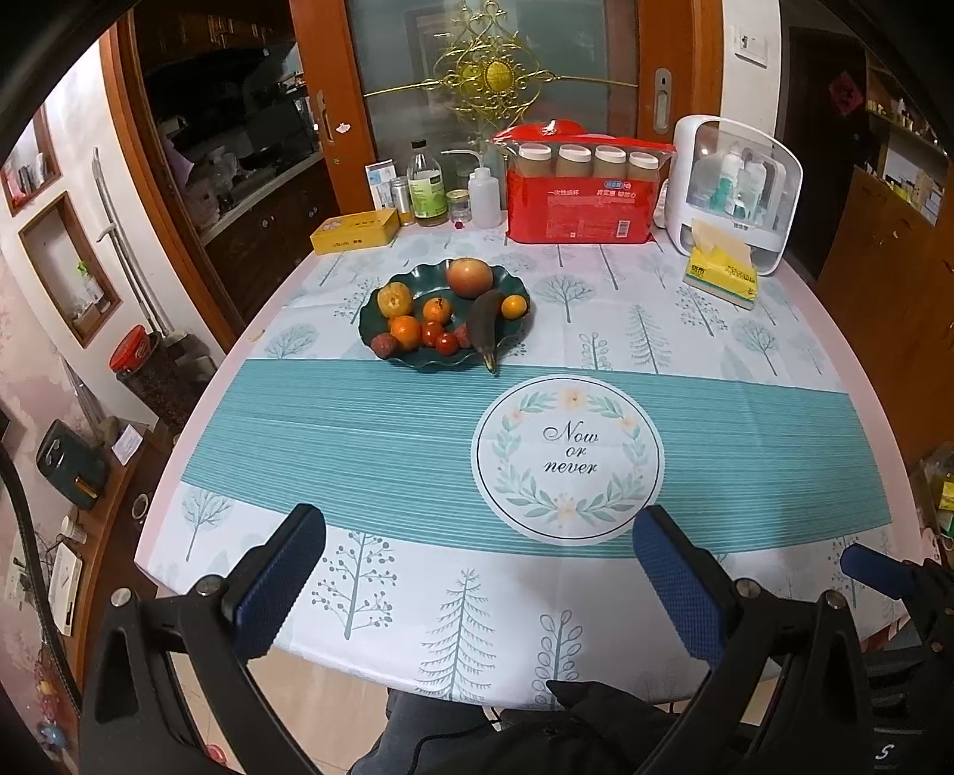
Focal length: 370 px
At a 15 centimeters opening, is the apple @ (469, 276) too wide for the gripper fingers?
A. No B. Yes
A
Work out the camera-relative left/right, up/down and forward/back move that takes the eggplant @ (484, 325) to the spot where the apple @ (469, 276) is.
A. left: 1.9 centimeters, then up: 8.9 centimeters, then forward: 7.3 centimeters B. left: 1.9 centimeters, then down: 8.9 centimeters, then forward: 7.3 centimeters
A
